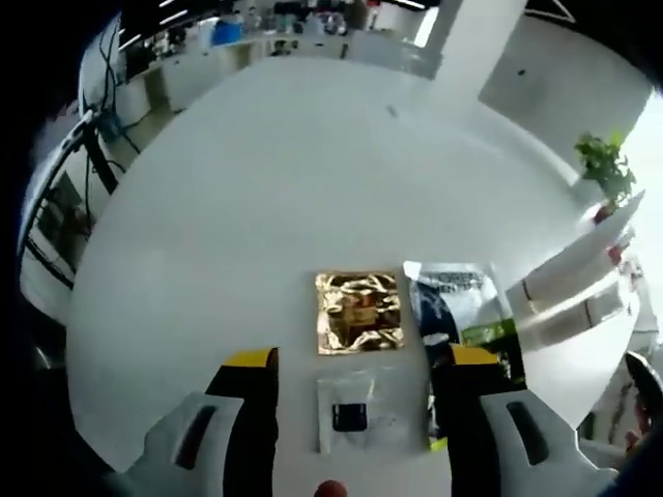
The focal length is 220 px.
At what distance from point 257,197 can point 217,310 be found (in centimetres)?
11.2

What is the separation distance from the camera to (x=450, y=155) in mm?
307

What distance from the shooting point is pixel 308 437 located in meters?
0.105

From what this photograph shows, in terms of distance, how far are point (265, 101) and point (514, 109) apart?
9.722 ft

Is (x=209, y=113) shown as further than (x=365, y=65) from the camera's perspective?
No

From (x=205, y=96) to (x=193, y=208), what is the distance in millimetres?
387

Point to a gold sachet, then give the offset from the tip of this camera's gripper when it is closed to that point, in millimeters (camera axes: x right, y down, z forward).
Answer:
(357, 312), offset (7, -9, 32)

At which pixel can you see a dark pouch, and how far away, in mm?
(456, 311), 166 mm

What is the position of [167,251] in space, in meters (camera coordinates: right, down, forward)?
(-0.168, -0.003, 0.147)

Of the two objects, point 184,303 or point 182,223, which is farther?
point 182,223

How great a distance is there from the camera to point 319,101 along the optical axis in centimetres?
32.7

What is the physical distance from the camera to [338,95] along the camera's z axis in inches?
14.08

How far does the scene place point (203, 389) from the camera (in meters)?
0.104

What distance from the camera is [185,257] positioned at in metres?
0.149

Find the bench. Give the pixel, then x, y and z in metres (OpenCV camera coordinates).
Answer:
[259,186], at (-0.093, -0.068, 0.200)

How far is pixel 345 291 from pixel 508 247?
21.4cm

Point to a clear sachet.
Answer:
(357, 414)

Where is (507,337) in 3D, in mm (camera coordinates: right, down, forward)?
(146, 78, 159)

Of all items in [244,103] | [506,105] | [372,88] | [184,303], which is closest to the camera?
[184,303]

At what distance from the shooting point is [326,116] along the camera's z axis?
29.7 cm

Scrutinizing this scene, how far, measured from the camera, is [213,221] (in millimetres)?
171
